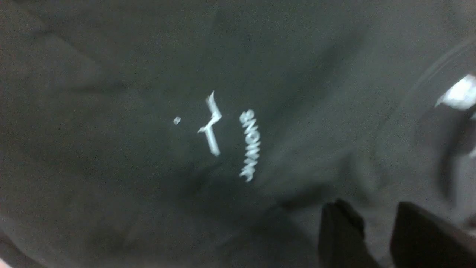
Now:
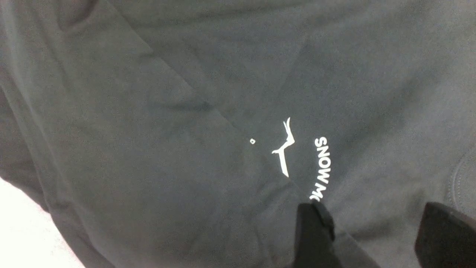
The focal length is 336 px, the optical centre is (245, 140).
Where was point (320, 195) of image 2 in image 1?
[253, 170]
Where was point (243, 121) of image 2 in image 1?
[163, 101]
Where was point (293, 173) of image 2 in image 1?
[223, 150]
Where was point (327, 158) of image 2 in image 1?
[255, 131]
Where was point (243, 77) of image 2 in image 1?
[156, 51]
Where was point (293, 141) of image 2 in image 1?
[219, 117]
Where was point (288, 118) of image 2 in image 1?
[212, 93]
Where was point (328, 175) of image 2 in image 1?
[258, 149]
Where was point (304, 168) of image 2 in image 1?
[233, 144]
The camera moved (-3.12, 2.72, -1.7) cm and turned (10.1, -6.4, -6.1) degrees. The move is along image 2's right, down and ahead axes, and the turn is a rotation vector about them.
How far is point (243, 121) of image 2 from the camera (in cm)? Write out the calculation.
Same point in image 1: (163, 101)
Lens distortion: small
Without the rotation = (163, 101) rotated by (-10.1, 6.4, 6.1) degrees = (204, 154)
Parallax in x = 204 - 243 = -39 px
Pixels from centre = 204 - 245 = -41 px
Depth = (focal length × move right - pixels from centre × move ahead) / parallax = (336 × (-3.12) - (-41) × (-1.7)) / (-39) = (-1048.32 - 69.7) / (-39) = -1118.02 / (-39) = 28.7 cm
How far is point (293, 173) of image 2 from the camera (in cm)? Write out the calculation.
Same point in image 1: (223, 150)
Lens distortion: small
Without the rotation = (223, 150) rotated by (-10.1, 6.4, 6.1) degrees = (256, 210)
Parallax in x = 256 - 293 = -37 px
Pixels from centre = 256 - 245 = 11 px
Depth = (focal length × move right - pixels from centre × move ahead) / parallax = (336 × (-3.12) - 11 × (-1.7)) / (-37) = (-1048.32 - (-18.7)) / (-37) = -1029.62 / (-37) = 27.8 cm
